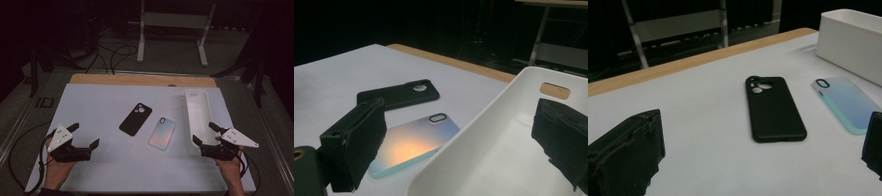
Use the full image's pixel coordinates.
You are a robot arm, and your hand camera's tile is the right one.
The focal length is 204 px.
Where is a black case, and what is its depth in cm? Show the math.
Position in the image: (774, 109)
Endpoints: (749, 112), (795, 106)
Apparent size = √((795 - 749)² + (112 - 106)²) = 46 px
Physical size ≈ 7.5 cm
Depth = focal length · physical size / apparent size = 204 · 7.5 / 46 = 33.3 cm
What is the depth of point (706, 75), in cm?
42.2
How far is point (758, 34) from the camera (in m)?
2.44
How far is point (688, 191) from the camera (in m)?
0.22
